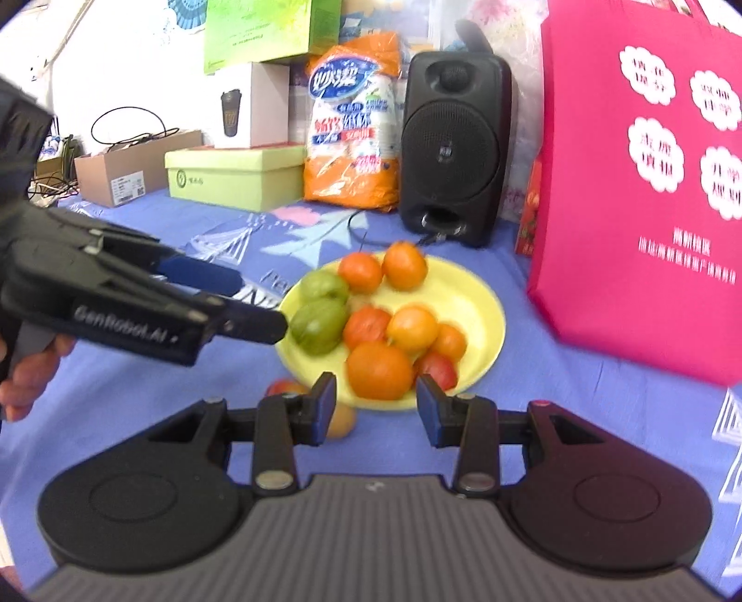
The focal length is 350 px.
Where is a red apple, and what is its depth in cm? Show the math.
Pixel: (434, 364)
Edges: (417, 359), (458, 380)
Apparent size = √((458 − 417)² + (380 − 359)²) = 46 px
Actual size ≈ 3.0 cm
Distance from the camera = focal length × actual size / apparent size = 350 × 3.0 / 46 = 22.8 cm
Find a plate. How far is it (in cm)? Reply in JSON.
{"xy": [452, 291], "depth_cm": 31.9}
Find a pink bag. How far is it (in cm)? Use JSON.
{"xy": [637, 272], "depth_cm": 22.6}
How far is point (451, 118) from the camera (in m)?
0.34
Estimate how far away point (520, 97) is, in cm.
38.5
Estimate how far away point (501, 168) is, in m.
0.34
